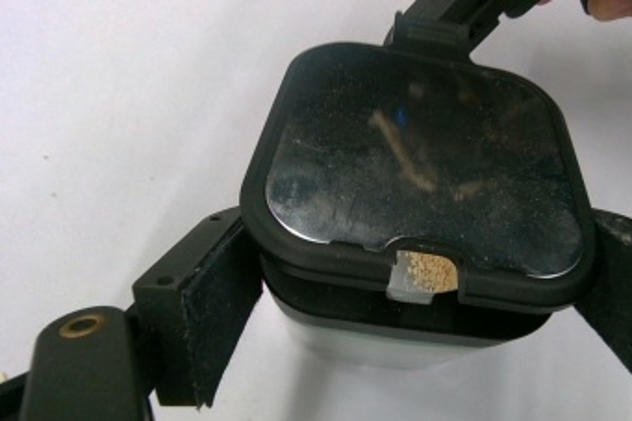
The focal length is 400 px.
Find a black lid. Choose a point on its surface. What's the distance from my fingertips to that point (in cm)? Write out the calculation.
Where the fingertips would meet: at (408, 229), depth ~ 11.2 cm
Black lid: at (414, 158), depth ~ 8.2 cm
Ahead = object depth - fingertip depth = 8.2 - 11.2 = -3.0 cm
Right of the fingertips ~ -0.1 cm
Down from the fingertips ~ -1.5 cm
Distance = sqrt(ahead**2 + right**2 + down**2) = sqrt((-3.0)**2 + (-0.1)**2 + (-1.5)**2) = 3.4 cm
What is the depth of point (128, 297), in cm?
16.2
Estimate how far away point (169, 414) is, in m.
0.147
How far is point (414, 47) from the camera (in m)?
0.102
